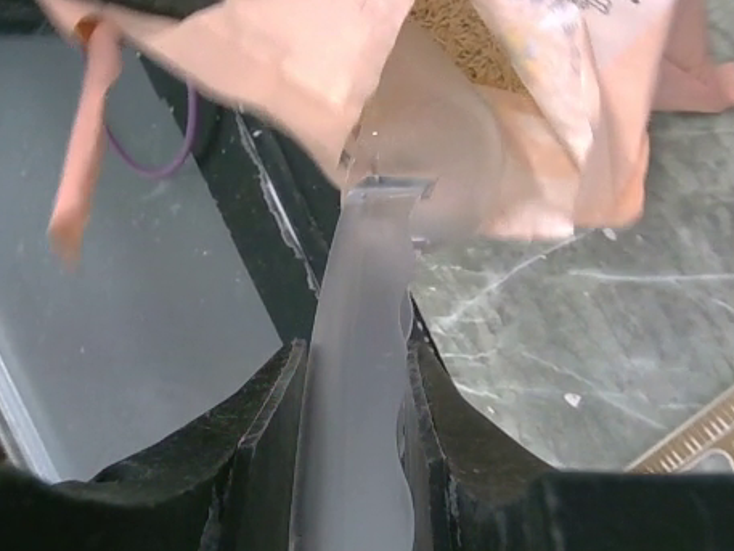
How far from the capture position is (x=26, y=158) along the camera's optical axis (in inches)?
22.94

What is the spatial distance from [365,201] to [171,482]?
0.388ft

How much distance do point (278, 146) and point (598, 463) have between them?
299 millimetres

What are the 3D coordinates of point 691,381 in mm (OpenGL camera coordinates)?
(184, -60, -352)

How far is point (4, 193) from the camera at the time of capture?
0.614m

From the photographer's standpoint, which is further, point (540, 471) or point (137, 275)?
point (137, 275)

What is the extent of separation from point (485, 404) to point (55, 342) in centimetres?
44.5

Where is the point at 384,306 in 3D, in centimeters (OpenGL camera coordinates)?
(0.4, -0.7, -15.4)

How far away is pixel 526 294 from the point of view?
38.7 centimetres

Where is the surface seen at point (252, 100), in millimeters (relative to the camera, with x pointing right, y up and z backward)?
(-28, 43, -154)

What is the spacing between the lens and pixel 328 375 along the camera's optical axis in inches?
5.62

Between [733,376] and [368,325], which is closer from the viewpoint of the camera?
[368,325]

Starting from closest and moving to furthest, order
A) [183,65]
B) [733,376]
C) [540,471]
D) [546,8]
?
1. [540,471]
2. [183,65]
3. [546,8]
4. [733,376]

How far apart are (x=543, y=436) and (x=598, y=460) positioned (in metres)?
0.036

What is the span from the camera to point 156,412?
22.83 inches

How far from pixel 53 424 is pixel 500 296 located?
0.520 metres

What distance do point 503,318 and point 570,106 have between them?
0.755 feet

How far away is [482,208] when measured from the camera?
0.196 m

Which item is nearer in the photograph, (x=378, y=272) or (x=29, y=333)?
(x=378, y=272)

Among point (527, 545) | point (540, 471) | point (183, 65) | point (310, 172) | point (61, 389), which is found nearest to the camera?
point (527, 545)

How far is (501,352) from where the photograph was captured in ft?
1.326

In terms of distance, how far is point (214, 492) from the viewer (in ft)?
0.217

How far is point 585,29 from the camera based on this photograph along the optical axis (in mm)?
179
